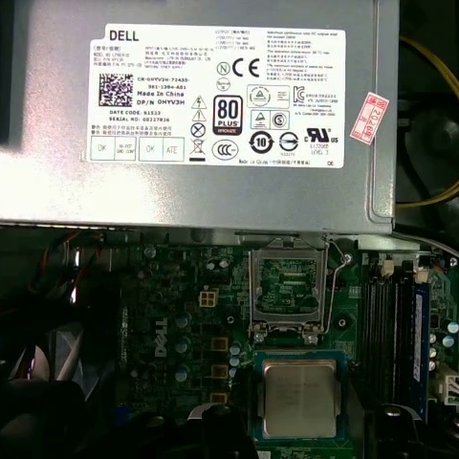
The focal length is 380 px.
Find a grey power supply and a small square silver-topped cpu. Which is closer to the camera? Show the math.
Grey power supply: at (194, 114), depth ≈ 11.3 cm
Small square silver-topped cpu: at (300, 394), depth ≈ 15.2 cm
Depths: 11.3 < 15.2
Closer: grey power supply
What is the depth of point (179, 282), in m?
0.254
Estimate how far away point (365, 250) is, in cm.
25.7
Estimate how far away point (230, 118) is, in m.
0.114
